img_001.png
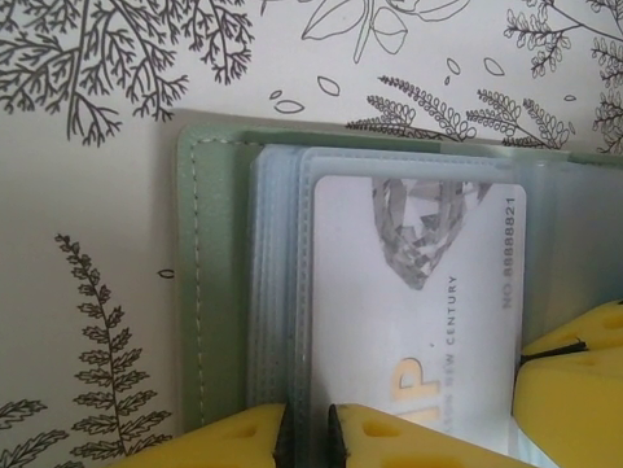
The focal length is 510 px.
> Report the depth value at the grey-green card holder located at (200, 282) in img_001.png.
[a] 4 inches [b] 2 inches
[a] 4 inches
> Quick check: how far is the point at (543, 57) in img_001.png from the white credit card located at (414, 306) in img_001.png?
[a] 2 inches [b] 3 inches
[b] 3 inches
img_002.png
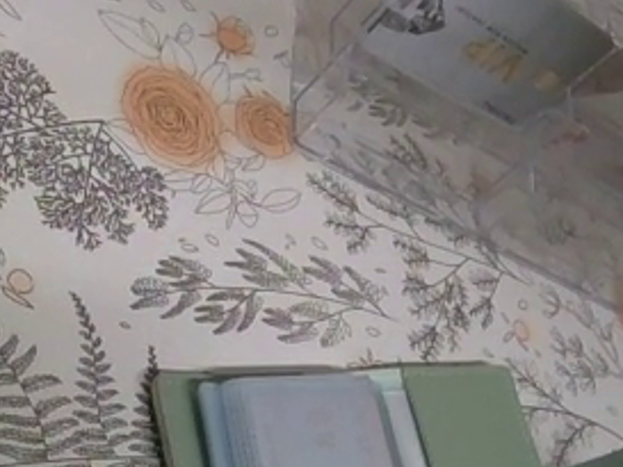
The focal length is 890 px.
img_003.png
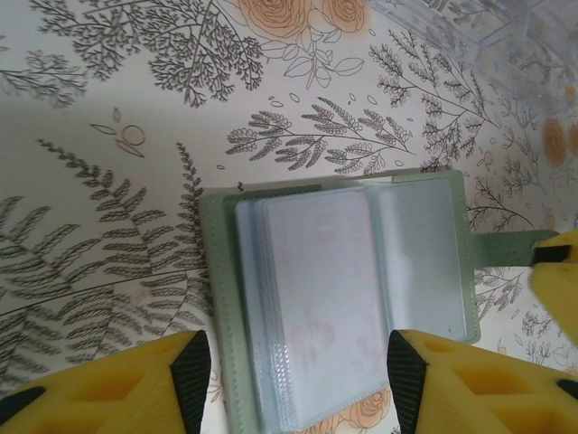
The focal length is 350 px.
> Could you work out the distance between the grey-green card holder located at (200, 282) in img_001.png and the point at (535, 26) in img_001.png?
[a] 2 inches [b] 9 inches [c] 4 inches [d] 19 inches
[c] 4 inches
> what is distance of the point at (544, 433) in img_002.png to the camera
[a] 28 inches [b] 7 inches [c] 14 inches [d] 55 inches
[c] 14 inches
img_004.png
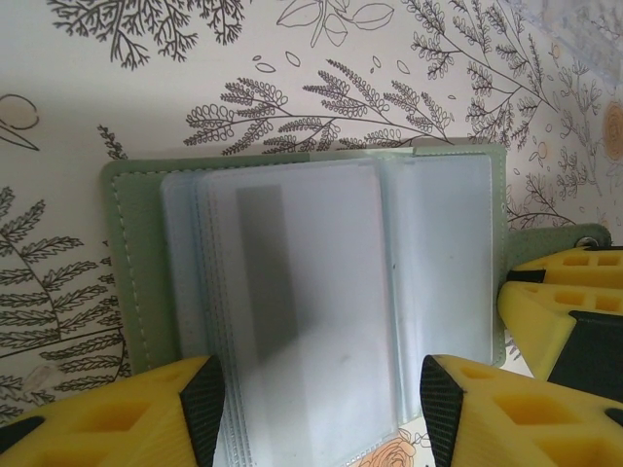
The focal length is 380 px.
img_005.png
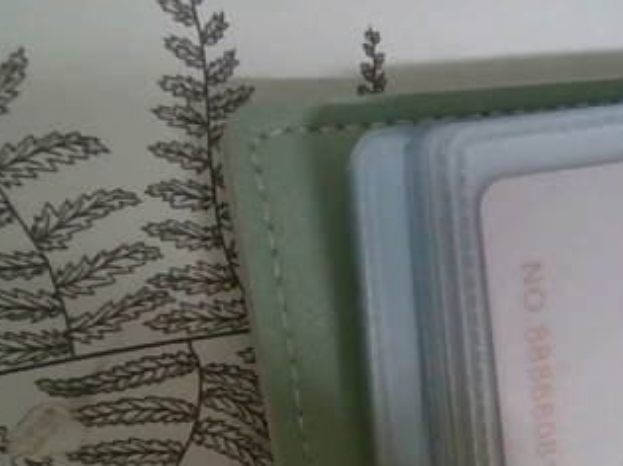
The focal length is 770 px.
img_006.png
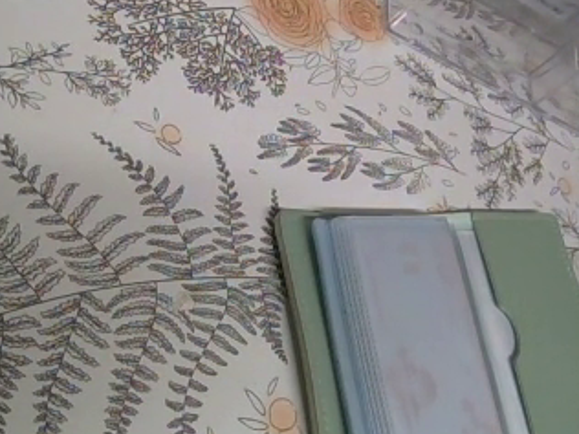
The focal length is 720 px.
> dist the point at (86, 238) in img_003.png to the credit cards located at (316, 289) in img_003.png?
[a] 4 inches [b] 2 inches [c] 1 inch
[a] 4 inches
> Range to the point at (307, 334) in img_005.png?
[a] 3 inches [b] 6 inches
[a] 3 inches
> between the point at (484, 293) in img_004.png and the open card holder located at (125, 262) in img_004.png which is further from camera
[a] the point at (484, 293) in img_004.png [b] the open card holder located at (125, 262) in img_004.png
[a] the point at (484, 293) in img_004.png
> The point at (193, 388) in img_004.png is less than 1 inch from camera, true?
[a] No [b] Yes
[a] No
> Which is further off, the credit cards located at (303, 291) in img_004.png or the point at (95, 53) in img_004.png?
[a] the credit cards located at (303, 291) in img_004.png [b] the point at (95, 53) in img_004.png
[a] the credit cards located at (303, 291) in img_004.png
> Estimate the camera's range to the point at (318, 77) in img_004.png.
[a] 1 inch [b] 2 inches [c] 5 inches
[c] 5 inches
